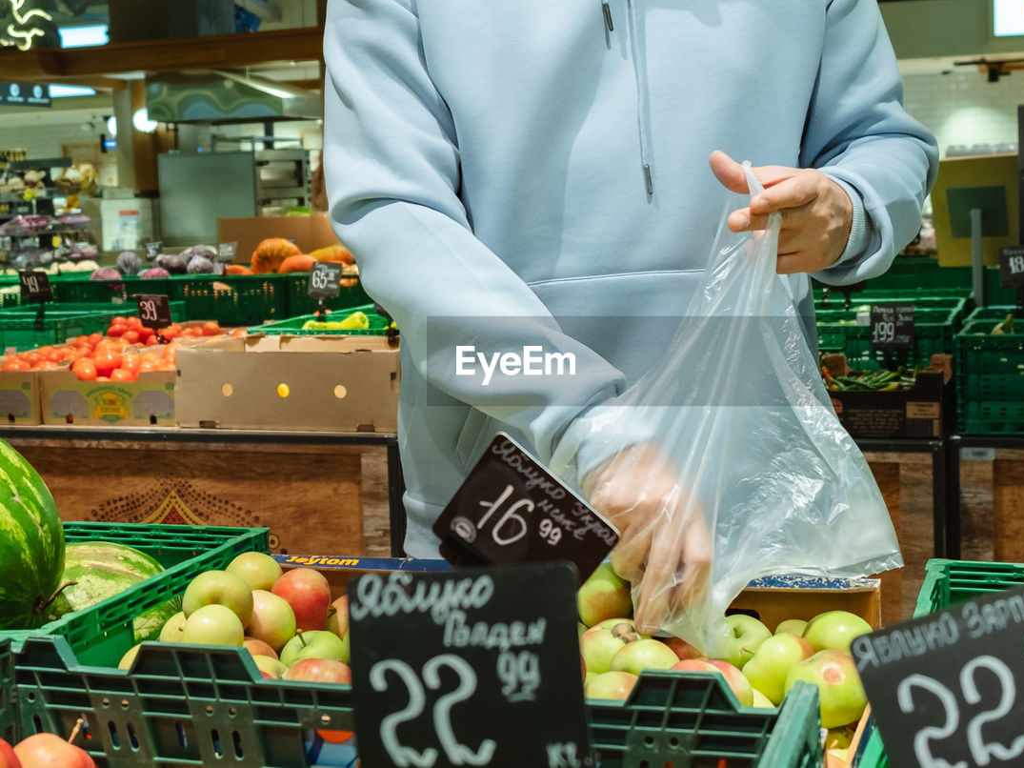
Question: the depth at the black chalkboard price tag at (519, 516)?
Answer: 1.16m

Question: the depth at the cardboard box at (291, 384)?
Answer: 2.72m

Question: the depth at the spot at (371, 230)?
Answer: 1.30m

